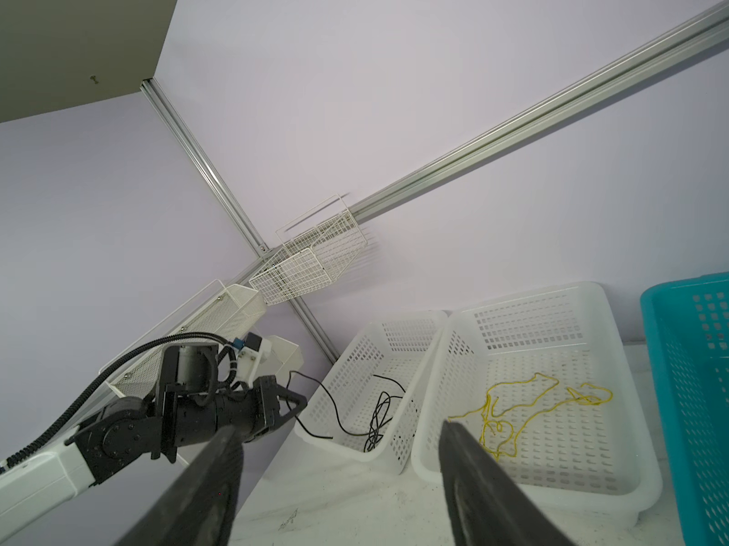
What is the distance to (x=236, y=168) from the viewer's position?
0.799 metres

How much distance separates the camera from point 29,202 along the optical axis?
1.846ft

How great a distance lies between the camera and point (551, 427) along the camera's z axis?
0.496m

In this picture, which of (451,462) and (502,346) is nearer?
(451,462)

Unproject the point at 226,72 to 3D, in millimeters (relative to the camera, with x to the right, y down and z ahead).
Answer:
(-308, -418, 644)

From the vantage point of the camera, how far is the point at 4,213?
533mm

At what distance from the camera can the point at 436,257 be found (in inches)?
26.08

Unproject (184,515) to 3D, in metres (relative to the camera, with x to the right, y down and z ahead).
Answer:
(-0.037, 0.047, 0.061)

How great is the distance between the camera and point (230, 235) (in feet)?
2.858

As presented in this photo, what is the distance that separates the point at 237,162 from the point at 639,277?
2.804ft

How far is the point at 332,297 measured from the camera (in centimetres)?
91.0

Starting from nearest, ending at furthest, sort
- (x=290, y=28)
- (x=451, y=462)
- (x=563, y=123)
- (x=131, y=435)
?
1. (x=451, y=462)
2. (x=131, y=435)
3. (x=563, y=123)
4. (x=290, y=28)

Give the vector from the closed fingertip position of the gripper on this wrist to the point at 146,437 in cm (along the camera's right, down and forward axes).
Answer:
(-23.9, 12.8, 23.8)

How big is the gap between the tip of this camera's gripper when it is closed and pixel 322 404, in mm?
671

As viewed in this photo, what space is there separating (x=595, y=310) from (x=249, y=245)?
0.825 meters

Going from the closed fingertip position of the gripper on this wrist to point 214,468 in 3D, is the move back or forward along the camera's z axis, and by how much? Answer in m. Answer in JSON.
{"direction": "back", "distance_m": 0.021}

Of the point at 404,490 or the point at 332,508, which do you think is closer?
the point at 404,490

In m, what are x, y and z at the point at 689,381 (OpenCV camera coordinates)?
(0.386, 0.122, 0.410)

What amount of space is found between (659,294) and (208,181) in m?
0.978

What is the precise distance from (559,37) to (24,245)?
953 mm

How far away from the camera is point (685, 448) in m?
0.317

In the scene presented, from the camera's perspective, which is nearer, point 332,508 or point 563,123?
point 563,123

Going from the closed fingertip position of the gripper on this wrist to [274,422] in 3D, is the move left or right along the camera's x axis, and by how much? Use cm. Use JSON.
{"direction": "left", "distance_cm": 11.9}

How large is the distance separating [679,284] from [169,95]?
1100 mm

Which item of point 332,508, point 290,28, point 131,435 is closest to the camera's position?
point 131,435

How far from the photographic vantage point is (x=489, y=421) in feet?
1.817

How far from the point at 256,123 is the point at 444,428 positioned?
2.449ft
